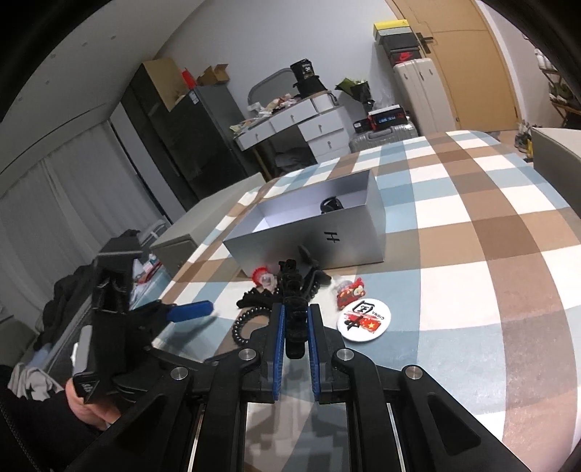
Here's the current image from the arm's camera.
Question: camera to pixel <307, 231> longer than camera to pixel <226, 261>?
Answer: No.

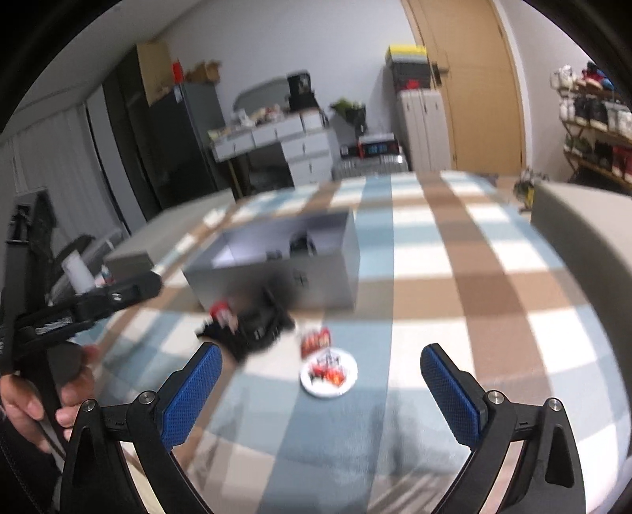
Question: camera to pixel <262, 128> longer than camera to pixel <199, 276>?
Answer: Yes.

